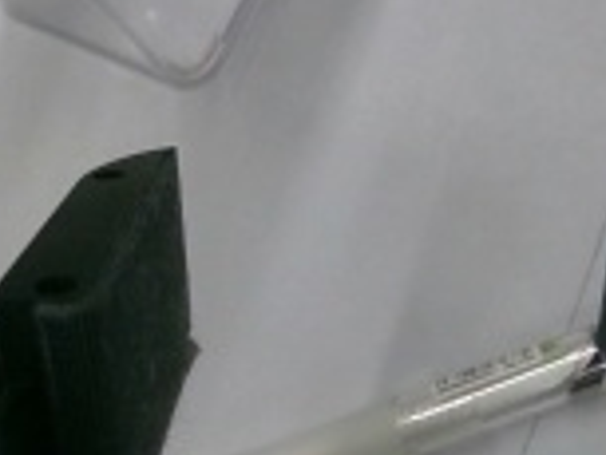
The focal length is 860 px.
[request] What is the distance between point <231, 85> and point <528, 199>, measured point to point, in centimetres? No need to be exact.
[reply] My estimate is 7cm.
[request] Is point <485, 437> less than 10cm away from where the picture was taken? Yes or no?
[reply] No.
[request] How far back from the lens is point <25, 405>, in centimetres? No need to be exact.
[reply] The camera is 8cm from point <25, 405>.
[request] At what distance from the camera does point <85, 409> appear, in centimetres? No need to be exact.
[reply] It's about 8cm away.
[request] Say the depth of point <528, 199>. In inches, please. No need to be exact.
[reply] Looks like 6in.
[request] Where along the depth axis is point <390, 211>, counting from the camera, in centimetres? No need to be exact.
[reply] 17cm.
